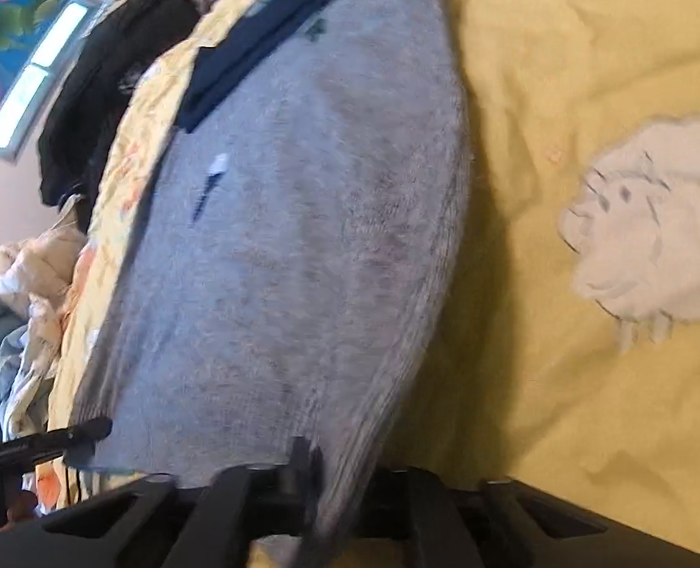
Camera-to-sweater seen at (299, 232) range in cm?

~22.0 cm

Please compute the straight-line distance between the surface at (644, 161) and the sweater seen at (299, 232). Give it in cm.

~15.2 cm

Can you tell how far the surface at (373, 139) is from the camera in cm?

~20.9 cm

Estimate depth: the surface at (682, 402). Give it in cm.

~9.1 cm

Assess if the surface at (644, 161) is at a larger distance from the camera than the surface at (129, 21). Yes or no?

no

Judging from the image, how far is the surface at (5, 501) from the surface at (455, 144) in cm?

~44.2 cm

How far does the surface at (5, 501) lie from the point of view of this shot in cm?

~30.1 cm

